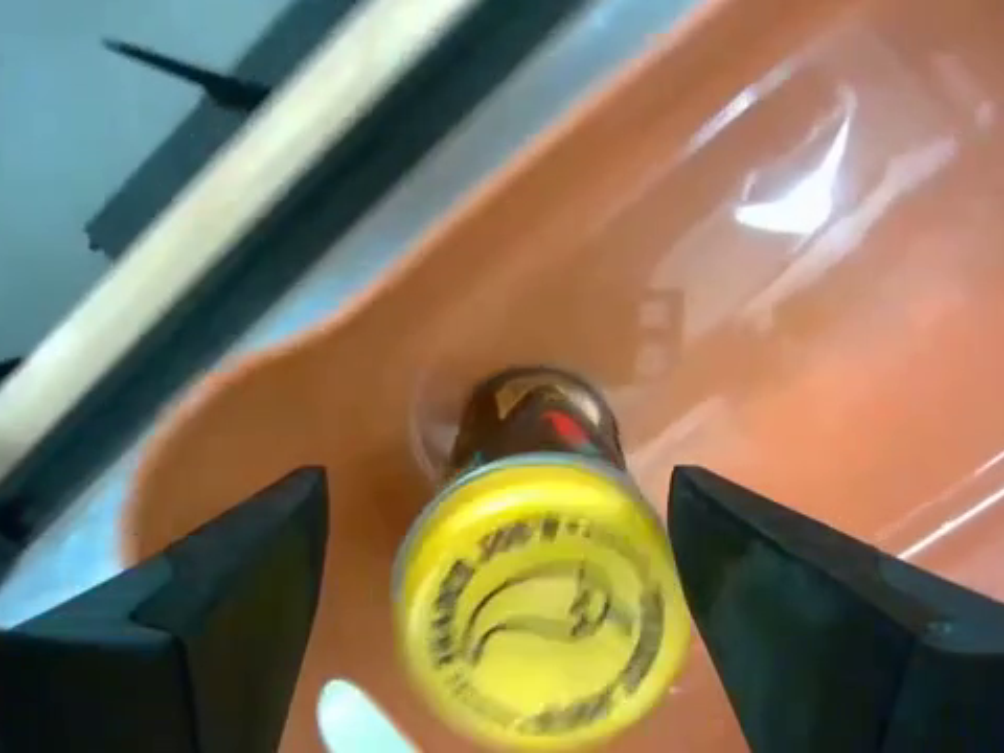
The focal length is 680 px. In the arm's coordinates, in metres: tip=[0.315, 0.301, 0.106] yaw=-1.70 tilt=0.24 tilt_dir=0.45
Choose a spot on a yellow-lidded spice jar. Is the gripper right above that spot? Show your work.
Yellow-lidded spice jar: pixel (542, 597)
Going straight down, the gripper lands at: (506, 500)
Error right in the image: about 0.006 m
Error up in the image: about -0.011 m
Image right, in the arm's axes = (cos(yaw), sin(yaw)) = (cos(-1.70), sin(-1.70)) = (-0.129, -0.992)
Image up, in the arm's axes = (-sin(yaw), cos(yaw)) = (0.992, -0.129)
Move = error right * image right + error up * image up = 0.006 * (-0.129, -0.992) + (-0.011) * (0.992, -0.129) = (-0.012, -0.005) m
New position = tip + move = (0.315, 0.301) + (-0.012, -0.005) = (0.303, 0.296) m
Length of the move = sqrt((-0.012)^2 + (-0.005)^2) = 0.013 m
Lined up (within 0.02 m)? 0.013 < 0.02, so yes
